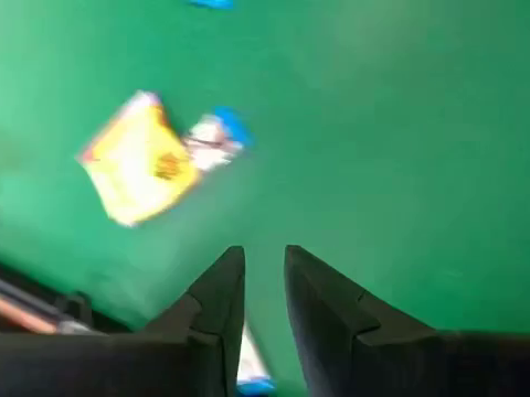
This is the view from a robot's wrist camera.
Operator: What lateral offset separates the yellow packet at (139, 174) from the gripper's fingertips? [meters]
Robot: left 0.080m
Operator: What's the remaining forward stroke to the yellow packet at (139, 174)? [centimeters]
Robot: 15.2cm
